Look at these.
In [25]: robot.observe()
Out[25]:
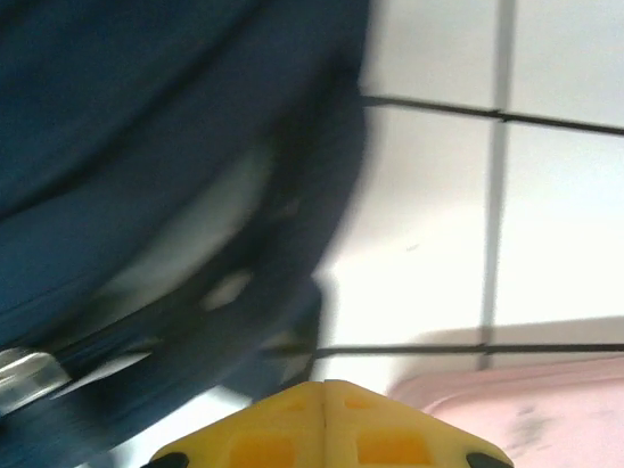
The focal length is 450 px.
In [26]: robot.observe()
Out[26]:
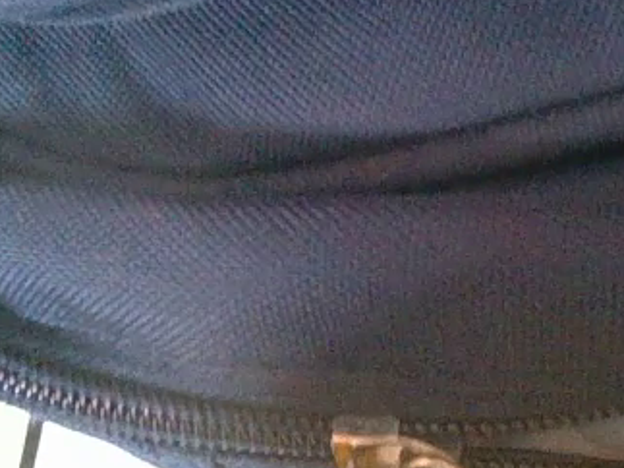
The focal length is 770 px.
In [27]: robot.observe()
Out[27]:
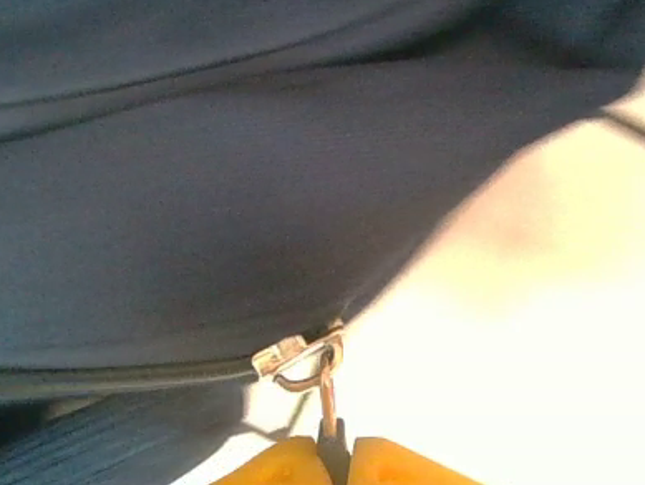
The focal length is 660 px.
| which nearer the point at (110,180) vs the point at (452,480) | point at (452,480) |
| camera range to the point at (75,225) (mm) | 140 |
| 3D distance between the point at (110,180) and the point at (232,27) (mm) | 43 |
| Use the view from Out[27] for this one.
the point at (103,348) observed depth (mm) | 140 |
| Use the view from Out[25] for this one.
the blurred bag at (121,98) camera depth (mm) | 150 |
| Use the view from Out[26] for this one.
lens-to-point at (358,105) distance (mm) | 84 |
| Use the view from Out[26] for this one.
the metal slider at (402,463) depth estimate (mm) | 89 |
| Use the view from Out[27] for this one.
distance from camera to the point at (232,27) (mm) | 144 |
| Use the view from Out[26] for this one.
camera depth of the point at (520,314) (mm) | 87 |
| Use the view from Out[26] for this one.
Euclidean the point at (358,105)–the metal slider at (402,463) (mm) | 41 |
